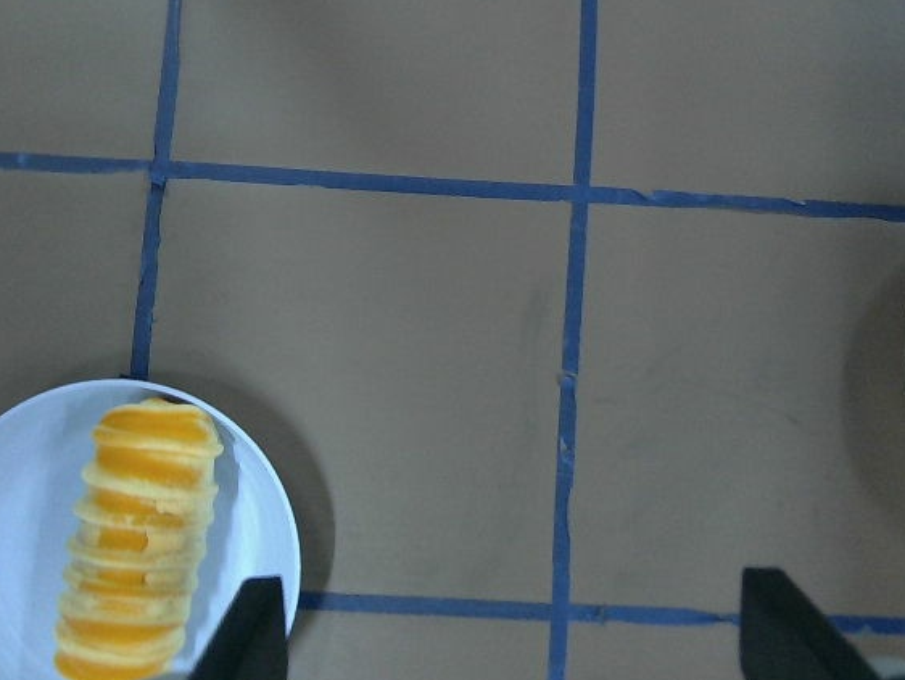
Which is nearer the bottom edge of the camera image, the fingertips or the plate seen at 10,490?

The fingertips.

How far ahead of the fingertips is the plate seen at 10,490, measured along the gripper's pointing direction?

Approximately 0.248 m.

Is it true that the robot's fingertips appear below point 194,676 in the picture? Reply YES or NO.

NO.

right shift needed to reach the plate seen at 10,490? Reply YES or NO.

NO.

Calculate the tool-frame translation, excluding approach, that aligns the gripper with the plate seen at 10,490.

Left: 0.258 m and down: 0.066 m.

